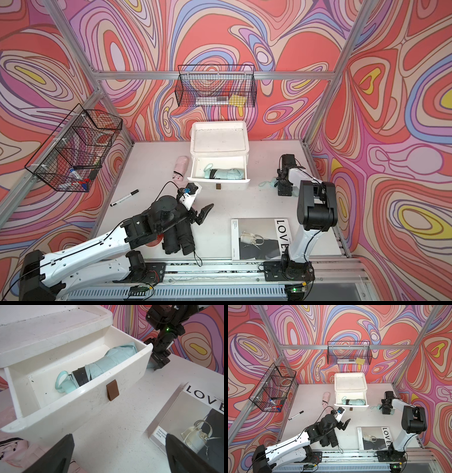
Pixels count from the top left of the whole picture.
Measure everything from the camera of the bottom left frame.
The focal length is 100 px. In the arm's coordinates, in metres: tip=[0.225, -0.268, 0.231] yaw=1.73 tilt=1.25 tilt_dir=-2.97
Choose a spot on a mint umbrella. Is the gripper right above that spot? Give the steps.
Mint umbrella: at (109, 362)
Where the gripper would land: (119, 469)
Offset right in the picture ≈ -0.018 m
Offset up in the picture ≈ 0.137 m
Picture right, in the arm's axes = (cos(yaw), sin(yaw)) = (cos(1.73), sin(1.73)) = (-0.159, 0.987)
Picture up, in the arm's axes = (-sin(yaw), cos(yaw)) = (-0.987, -0.159)
Move = offset right × picture right + offset up × picture up = -0.018 × (-0.159, 0.987) + 0.137 × (-0.987, -0.159) = (-0.132, -0.040) m
New position = tip + move = (0.225, -0.268) + (-0.132, -0.040) = (0.093, -0.308) m
Distance to move = √((-0.132)² + (-0.040)²) = 0.138 m
Lined up (within 0.02 m)? 0.138 ≥ 0.02, so no
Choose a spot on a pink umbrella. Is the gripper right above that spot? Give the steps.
Pink umbrella: at (12, 444)
Where the gripper would land: (119, 469)
Offset right in the picture ≈ -0.287 m
Offset up in the picture ≈ 0.046 m
Picture right, in the arm's axes = (cos(yaw), sin(yaw)) = (cos(1.73), sin(1.73)) = (-0.159, 0.987)
Picture up, in the arm's axes = (-sin(yaw), cos(yaw)) = (-0.987, -0.159)
Move = offset right × picture right + offset up × picture up = -0.287 × (-0.159, 0.987) + 0.046 × (-0.987, -0.159) = (0.000, -0.291) m
New position = tip + move = (0.225, -0.268) + (0.000, -0.291) = (0.225, -0.559) m
Distance to move = √(0.000² + (-0.291)²) = 0.291 m
Lined up (within 0.02 m)? 0.291 ≥ 0.02, so no
